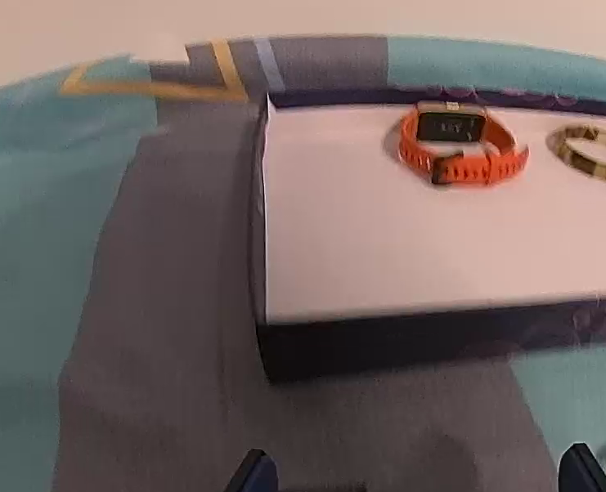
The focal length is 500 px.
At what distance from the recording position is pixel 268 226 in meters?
0.234

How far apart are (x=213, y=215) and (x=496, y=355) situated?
0.148m

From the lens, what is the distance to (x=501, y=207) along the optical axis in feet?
0.794

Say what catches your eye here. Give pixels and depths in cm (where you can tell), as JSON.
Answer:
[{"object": "dark blue box", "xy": [496, 333], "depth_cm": 15.9}, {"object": "brown bangle", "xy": [594, 154]}, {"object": "orange watch", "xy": [461, 145]}]

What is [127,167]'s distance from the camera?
29.0 cm

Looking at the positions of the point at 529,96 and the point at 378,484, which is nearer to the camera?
the point at 378,484

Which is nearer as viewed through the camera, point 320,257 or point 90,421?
point 90,421

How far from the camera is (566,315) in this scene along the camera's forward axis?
0.156 m

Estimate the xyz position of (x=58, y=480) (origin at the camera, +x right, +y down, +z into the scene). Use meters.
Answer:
(-0.086, 0.072, 0.141)

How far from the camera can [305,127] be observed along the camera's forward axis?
30.1 cm

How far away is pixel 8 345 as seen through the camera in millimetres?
188

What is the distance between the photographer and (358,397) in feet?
0.532

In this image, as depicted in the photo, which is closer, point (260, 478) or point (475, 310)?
point (260, 478)

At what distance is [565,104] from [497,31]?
92mm

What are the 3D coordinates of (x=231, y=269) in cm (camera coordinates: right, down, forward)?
(-3.1, 0.9, 21.5)

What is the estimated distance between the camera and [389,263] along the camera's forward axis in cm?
21.1

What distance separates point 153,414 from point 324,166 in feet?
0.537

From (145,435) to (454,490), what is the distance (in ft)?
0.334
